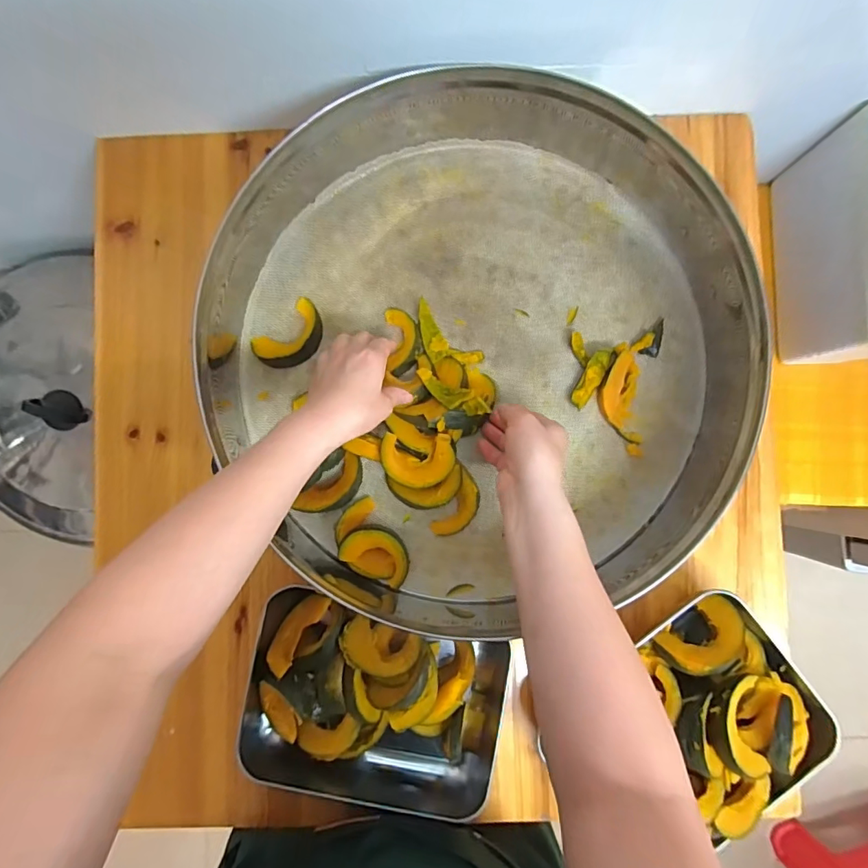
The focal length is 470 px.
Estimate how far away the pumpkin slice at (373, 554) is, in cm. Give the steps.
Endpoints: (339, 543), (408, 571)
True size: about 7.8 cm
Size in pixels = sqrt((408 - 339)^2 + (571 - 543)^2) = 74 px
Depth = focal length * true size / size in pixels = 470 * 7.8 / 74 = 49.5 cm
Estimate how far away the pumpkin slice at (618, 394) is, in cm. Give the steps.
Endpoints: (622, 344), (624, 438)
True size: about 10.0 cm
Size in pixels = sqrt((624 - 622)^2 + (438 - 344)^2) = 94 px
Depth = focal length * true size / size in pixels = 470 * 10.0 / 94 = 50.0 cm
